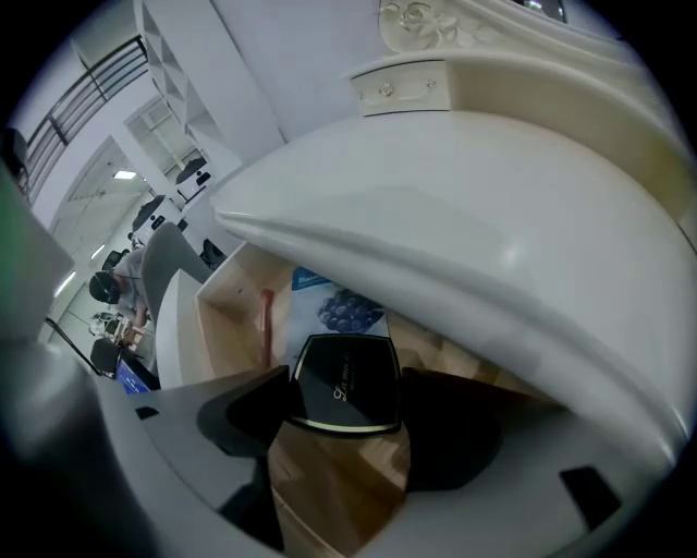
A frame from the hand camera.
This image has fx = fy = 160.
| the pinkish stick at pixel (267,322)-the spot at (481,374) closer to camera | the spot at (481,374) |
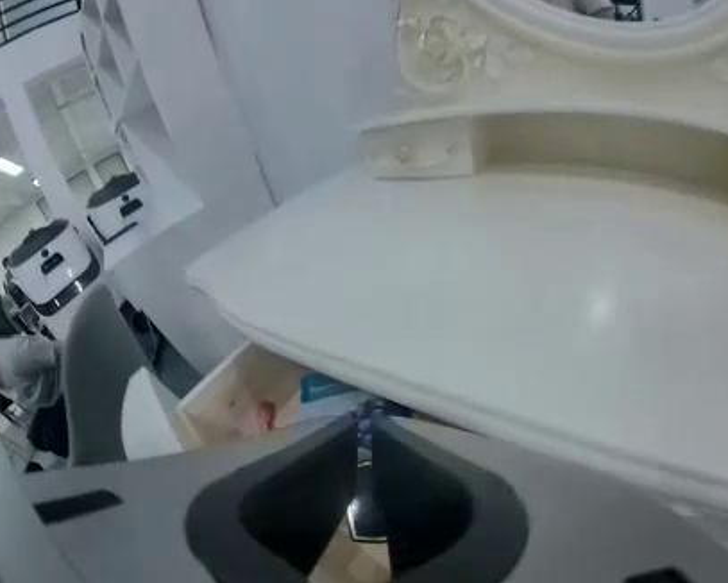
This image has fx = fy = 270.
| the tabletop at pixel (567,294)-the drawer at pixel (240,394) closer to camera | the tabletop |
